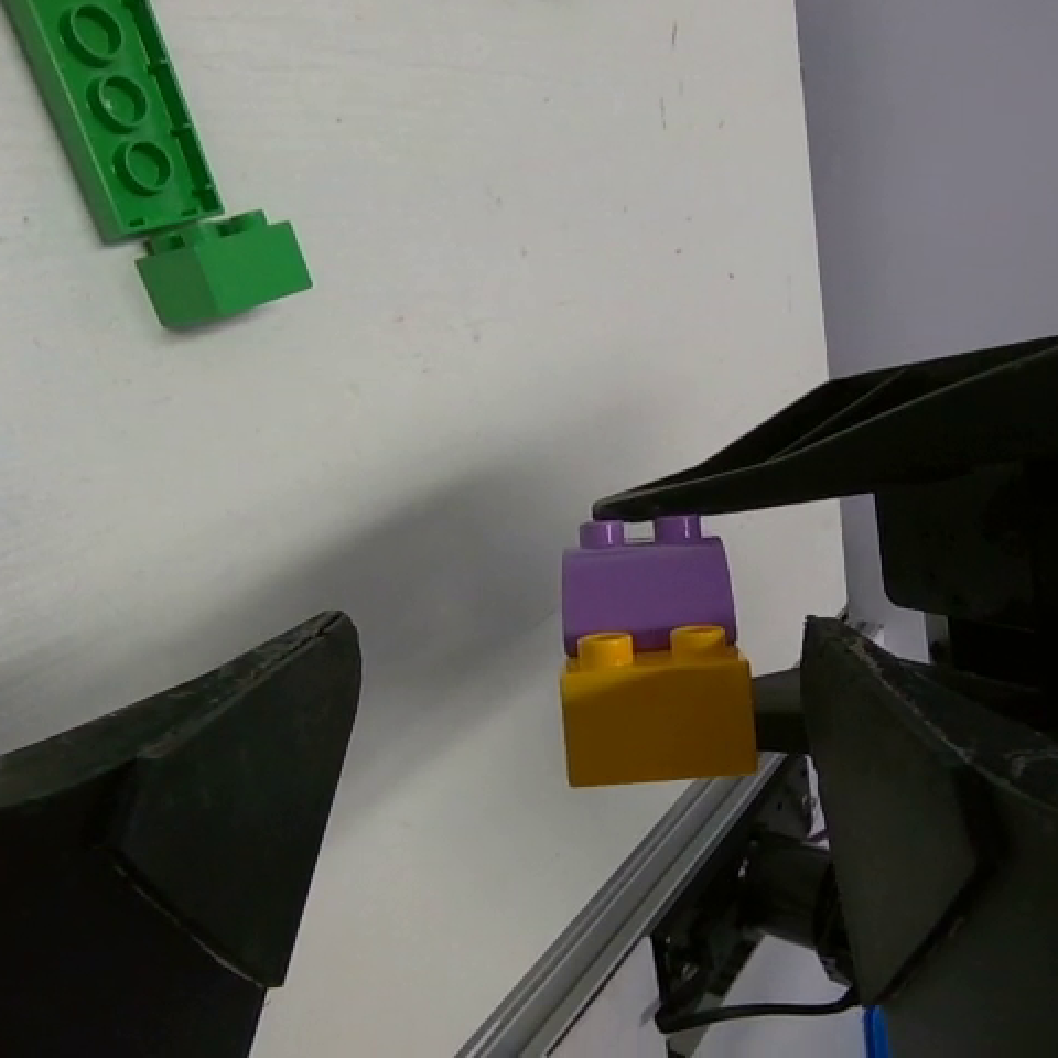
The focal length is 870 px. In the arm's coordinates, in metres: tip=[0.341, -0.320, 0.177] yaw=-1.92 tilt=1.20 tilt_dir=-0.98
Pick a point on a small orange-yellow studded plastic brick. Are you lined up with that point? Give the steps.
Small orange-yellow studded plastic brick: at (651, 715)
Spot straight below the gripper: (576, 634)
Offset right in the image ~ 0.002 m
Offset up in the image ~ -0.013 m
Image right, in the arm's axes = (cos(yaw), sin(yaw)) = (cos(-1.92), sin(-1.92)) = (-0.342, -0.940)
Image up, in the arm's axes = (-sin(yaw), cos(yaw)) = (0.940, -0.342)
Move = offset right * image right + offset up * image up = 0.002 * (-0.342, -0.940) + (-0.013) * (0.940, -0.342) = (-0.013, 0.003) m
Goal = tip + move = (0.341, -0.320) + (-0.013, 0.003) = (0.328, -0.317) m
Length of the move = sqrt((-0.013)**2 + 0.003**2) = 0.013 m
Lined up (within 0.02 m)? 0.013 < 0.02, so yes
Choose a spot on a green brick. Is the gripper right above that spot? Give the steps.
Green brick: at (206, 274)
Spot straight below the gripper: (576, 634)
Offset right in the image ~ 0.008 m (measured parallel to the ground, though from here the point appears left of the landing spot)
Offset up in the image ~ 0.083 m
Image right, in the arm's axes = (cos(yaw), sin(yaw)) = (cos(-1.92), sin(-1.92)) = (-0.342, -0.940)
Image up, in the arm's axes = (-sin(yaw), cos(yaw)) = (0.940, -0.342)
Move = offset right * image right + offset up * image up = 0.008 * (-0.342, -0.940) + 0.083 * (0.940, -0.342) = (0.075, -0.036) m
Goal = tip + move = (0.341, -0.320) + (0.075, -0.036) = (0.416, -0.356) m
Length of the move = sqrt(0.075**2 + (-0.036)**2) = 0.083 m
Lined up (within 0.02 m)? 0.083 >= 0.02, so no
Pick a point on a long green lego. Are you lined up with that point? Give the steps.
Long green lego: at (98, 54)
Spot straight below the gripper: (576, 634)
Offset right in the image ~ -0.010 m
Offset up in the image ~ 0.137 m
Image right, in the arm's axes = (cos(yaw), sin(yaw)) = (cos(-1.92), sin(-1.92)) = (-0.342, -0.940)
Image up, in the arm's axes = (-sin(yaw), cos(yaw)) = (0.940, -0.342)
Move = offset right * image right + offset up * image up = -0.010 * (-0.342, -0.940) + 0.137 * (0.940, -0.342) = (0.132, -0.037) m
Goal = tip + move = (0.341, -0.320) + (0.132, -0.037) = (0.473, -0.357) m
Length of the move = sqrt(0.132**2 + (-0.037)**2) = 0.137 m
Lined up (within 0.02 m)? 0.137 >= 0.02, so no
